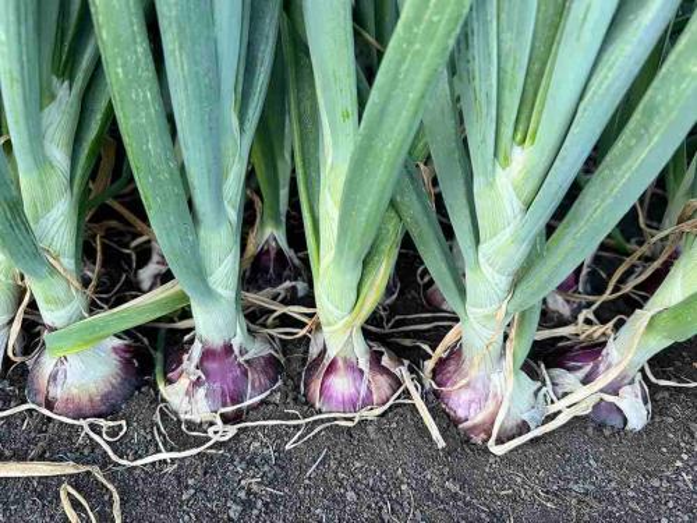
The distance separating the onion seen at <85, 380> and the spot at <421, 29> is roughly 34 cm.
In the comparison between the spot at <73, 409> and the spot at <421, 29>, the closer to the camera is the spot at <421, 29>.
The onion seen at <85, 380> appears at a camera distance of 81 cm.
